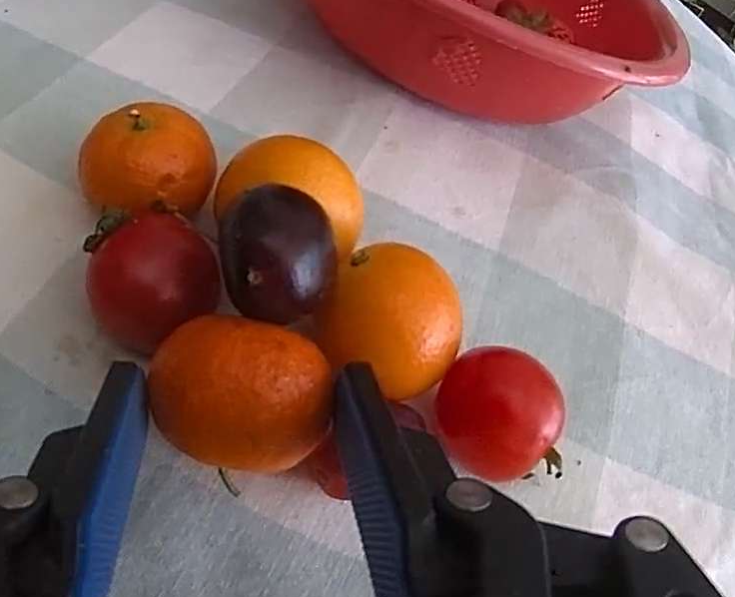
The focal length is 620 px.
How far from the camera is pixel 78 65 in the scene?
0.188 m

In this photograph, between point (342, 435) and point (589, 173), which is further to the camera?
point (589, 173)

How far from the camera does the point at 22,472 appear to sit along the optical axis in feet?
0.379

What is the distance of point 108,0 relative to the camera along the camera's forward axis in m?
0.214

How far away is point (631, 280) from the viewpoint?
0.212m

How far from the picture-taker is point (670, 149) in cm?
28.0

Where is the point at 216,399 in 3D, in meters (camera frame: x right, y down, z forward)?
(-0.027, 0.019, 0.109)

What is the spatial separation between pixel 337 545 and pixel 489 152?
0.154 m

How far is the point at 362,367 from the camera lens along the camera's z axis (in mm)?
119

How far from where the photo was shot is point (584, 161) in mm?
242

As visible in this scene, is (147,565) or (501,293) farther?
(501,293)

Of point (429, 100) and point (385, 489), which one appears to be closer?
point (385, 489)

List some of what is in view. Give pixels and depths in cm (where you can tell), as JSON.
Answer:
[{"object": "orange", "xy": [295, 175]}, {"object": "dark plum", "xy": [276, 253], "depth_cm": 11.7}, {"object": "tangerine", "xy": [241, 390], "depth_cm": 11.0}, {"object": "tomato", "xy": [152, 280], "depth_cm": 12.8}, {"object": "mandarin", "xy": [146, 161], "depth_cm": 14.0}, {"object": "red bowl", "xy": [616, 77], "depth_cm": 17.4}]

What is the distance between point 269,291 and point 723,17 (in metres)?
2.279

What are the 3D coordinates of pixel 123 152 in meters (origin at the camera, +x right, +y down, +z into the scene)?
(-0.060, -0.036, 0.140)

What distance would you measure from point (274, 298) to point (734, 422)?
17.7 centimetres

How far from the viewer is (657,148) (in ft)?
0.904

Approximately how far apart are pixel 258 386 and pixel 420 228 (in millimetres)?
99
